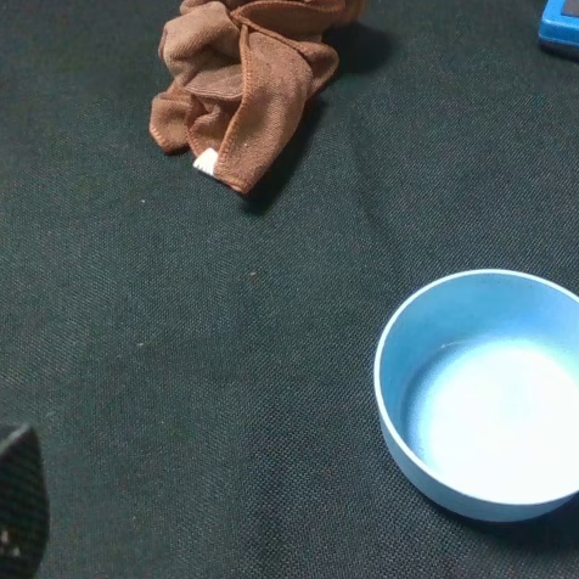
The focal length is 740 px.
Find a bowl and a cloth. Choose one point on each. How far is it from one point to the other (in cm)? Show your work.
Bowl: at (505, 387), depth ≈ 37.7 cm
Cloth: at (248, 58), depth ≈ 44.7 cm
Difference in the image plane ≈ 23.3 cm
Depth difference = 44.7 - 37.7 = 7.0 cm
Total distance = sqrt(difference in the image plane^2 + depth difference^2) = sqrt(23.3^2 + 7.0^2) = 24.3 cm
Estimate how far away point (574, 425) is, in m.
0.36
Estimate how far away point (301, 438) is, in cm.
37.3
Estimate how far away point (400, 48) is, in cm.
52.5
